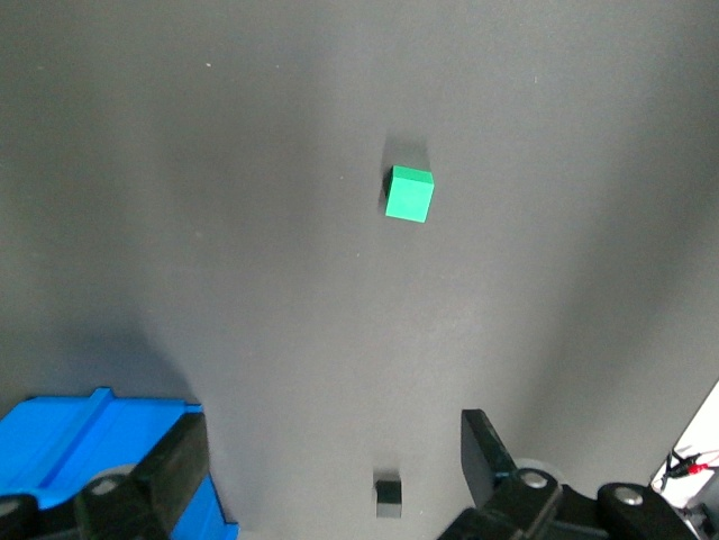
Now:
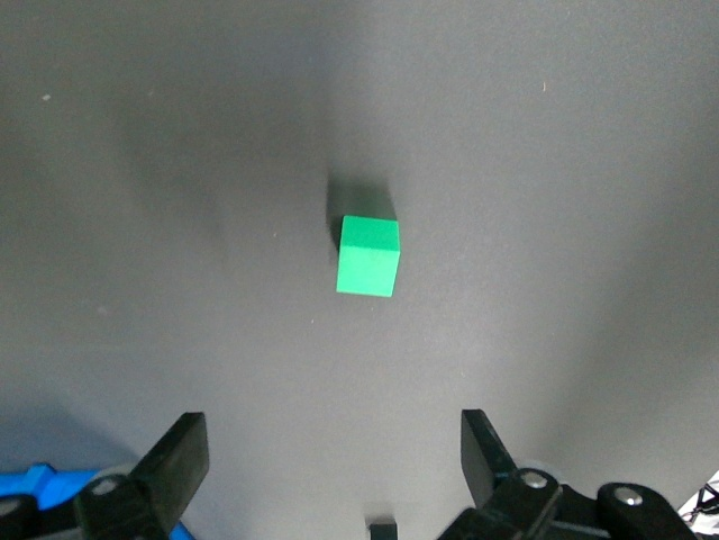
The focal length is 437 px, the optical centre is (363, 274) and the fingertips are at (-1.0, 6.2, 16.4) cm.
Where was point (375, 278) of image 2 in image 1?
[413, 205]
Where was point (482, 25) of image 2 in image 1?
[496, 36]
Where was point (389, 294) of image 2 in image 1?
[423, 220]
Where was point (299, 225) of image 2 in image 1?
[360, 171]
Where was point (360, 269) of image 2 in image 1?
[402, 197]
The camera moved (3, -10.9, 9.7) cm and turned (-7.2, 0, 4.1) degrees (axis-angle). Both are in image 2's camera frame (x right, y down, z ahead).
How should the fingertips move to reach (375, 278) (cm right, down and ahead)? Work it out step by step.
Match in image 1: (413, 205)
Lens distortion: small
Corrected for the turn = (413, 205) rotated by (7.2, 0, -4.1) degrees = (407, 144)
Disparity in y = 144 − 278 = -134 px
Pixels from centre = 144 − 274 = -130 px
Depth = (focal length × move down − pixels from centre × move ahead) / disparity = (437 × (-10.9) − (-130) × 9.7) / (-134) = (-4763.3 − (-1261)) / (-134) = -3502.3 / (-134) = 26.1 cm
Right of the camera = (x − centre x) × depth / focal length = (375 − 363) × 26.1 / 437 = 0.7 cm
Down from the camera = (y − centre y) × depth / focal length = (278 − 274) × 26.1 / 437 = 0.2 cm
Offset = (right, down, depth) − fingertips = (0.7, 0.2, 26.1) − (-1.0, 6.2, 16.4) = (1.7, -6.0, 9.7) cm
Is that point where the fingertips would close? no
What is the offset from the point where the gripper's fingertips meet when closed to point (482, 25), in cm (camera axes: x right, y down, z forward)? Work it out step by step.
Match in image 1: (496, 36)
Lens distortion: small
Corrected for the turn = (496, 36) rotated by (7.2, 0, -4.1) degrees = (486, -51)
Disparity in y = -51 − 25 = -76 px
Pixels from centre = -51 − 274 = -325 px
Depth = (focal length × move down − pixels from centre × move ahead) / disparity = (437 × (-10.9) − (-325) × 9.7) / (-76) = (-4763.3 − (-3152.5)) / (-76) = -1610.8 / (-76) = 21.2 cm
Right of the camera ≈ 5.9 cm
Down from the camera ≈ -12.2 cm
Offset = (right, down, depth) − fingertips = (5.9, -12.2, 21.2) − (-1.0, 6.2, 16.4) = (6.9, -18.4, 4.8) cm
Is that point where the fingertips would close? no
